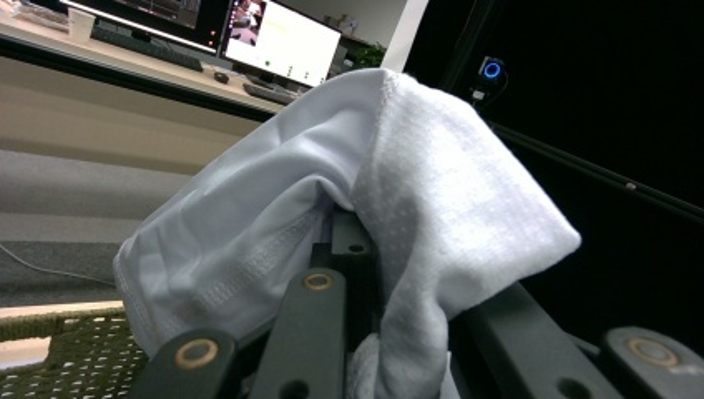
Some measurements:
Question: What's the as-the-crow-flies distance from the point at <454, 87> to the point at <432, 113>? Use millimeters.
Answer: 1475 millimeters

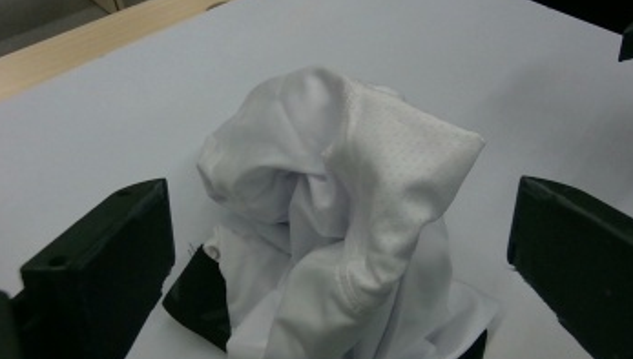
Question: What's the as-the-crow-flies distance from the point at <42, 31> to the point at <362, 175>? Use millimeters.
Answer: 1907 millimeters

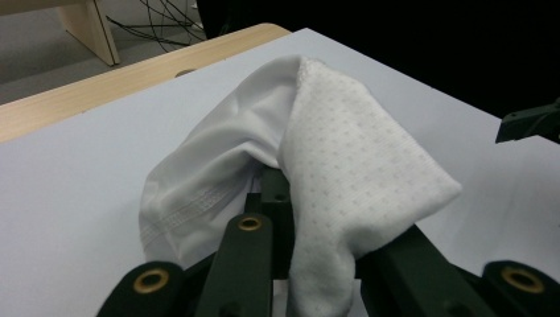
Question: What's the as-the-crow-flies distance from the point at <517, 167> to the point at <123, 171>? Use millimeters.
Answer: 441 millimeters

